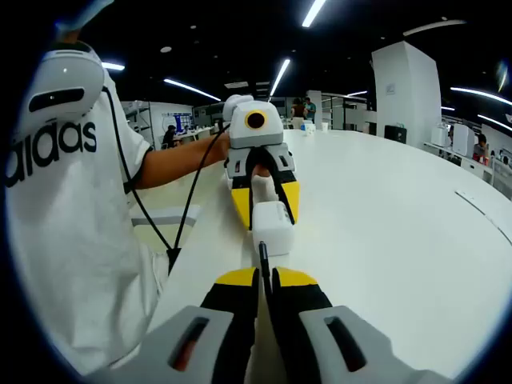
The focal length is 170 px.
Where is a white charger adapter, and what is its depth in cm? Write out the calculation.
Pixel: (273, 227)
Edges: (252, 228), (293, 228)
Apparent size = 293 − 252 = 41 px
True size ≈ 3.6 cm
Depth = focal length × true size ÷ apparent size = 170 × 3.6 ÷ 41 = 14.9 cm
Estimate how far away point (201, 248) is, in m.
0.168
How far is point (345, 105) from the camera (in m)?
5.255
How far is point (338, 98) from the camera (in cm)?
542.6
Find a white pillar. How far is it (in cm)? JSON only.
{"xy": [315, 95], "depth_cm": 567.5}
